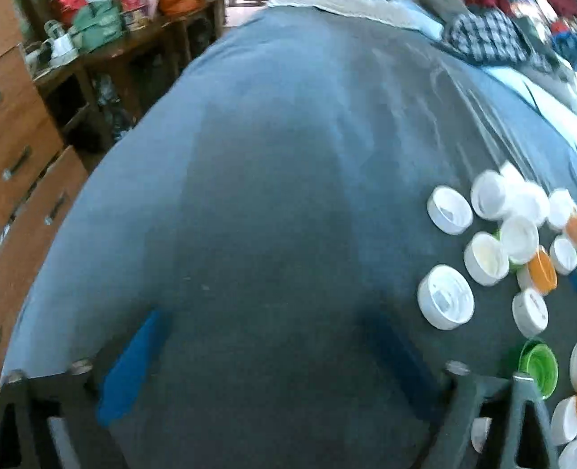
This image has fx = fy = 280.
In terms of distance to the camera, between point [457, 241] and point [194, 50] the larger belongs to point [194, 50].
In terms of distance to the camera, between point [136, 134] and point [126, 69] the larger belongs to point [126, 69].
In terms of distance to the camera, between point [446, 170] and point [326, 296] the larger belongs to point [446, 170].
In the real scene, point [126, 69] and point [331, 141] are separated by 89.0cm, point to point.
Point [331, 141] lies at roughly 14.3cm from the camera.
